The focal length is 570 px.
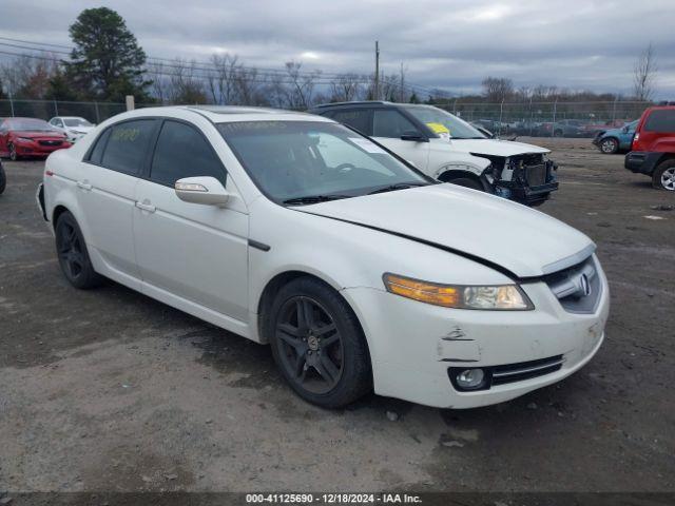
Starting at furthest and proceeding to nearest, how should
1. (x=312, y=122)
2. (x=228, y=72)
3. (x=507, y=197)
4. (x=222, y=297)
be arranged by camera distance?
(x=228, y=72), (x=507, y=197), (x=312, y=122), (x=222, y=297)

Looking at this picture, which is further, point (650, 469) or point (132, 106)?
point (132, 106)

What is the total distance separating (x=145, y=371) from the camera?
3703mm

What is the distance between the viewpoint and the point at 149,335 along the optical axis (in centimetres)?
427

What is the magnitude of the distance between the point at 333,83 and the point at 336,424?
59.1 m

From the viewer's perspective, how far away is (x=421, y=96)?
6069cm

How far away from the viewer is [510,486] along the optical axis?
8.52 feet

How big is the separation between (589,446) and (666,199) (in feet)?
32.7

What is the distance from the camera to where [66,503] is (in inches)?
98.3

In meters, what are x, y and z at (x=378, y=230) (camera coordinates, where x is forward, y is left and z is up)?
(3.08, -0.22, 0.12)

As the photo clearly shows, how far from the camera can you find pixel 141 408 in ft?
10.7

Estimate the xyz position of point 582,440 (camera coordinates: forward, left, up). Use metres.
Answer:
(2.96, -1.27, -0.97)

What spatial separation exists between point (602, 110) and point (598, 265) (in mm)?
33582

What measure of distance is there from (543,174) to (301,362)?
20.3ft

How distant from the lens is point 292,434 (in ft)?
9.86

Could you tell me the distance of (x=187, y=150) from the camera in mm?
4039

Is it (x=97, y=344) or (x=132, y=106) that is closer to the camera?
(x=97, y=344)

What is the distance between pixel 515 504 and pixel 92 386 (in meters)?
2.52

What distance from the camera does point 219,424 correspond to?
3.11 metres

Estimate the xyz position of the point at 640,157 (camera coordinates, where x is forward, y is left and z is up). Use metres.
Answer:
(12.77, -6.79, 2.14)

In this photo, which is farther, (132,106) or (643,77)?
(643,77)

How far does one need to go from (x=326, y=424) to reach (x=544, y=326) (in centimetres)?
126

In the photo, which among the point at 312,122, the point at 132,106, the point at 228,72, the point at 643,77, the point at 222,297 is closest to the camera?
the point at 222,297
